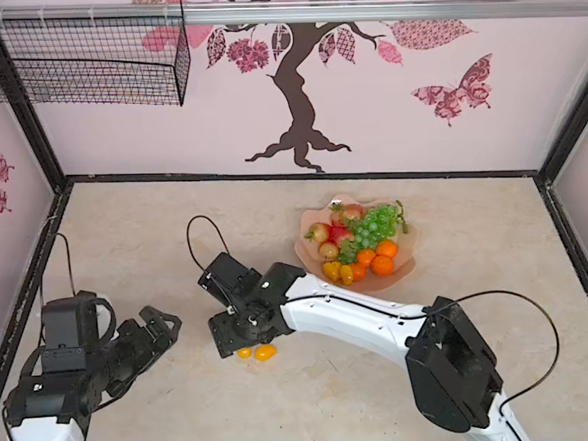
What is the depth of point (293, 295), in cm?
65.0
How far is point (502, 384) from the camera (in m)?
0.599
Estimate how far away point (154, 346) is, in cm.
70.7
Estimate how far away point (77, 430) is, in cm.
53.2
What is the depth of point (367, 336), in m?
0.593
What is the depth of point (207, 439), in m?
0.860
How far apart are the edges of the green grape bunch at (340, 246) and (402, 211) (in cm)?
14.5
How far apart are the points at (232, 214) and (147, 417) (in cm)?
46.5
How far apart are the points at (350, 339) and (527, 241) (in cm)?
67.4
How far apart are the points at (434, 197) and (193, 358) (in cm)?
64.4
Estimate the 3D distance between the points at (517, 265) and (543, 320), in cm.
55.7
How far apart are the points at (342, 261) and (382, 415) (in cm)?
30.8
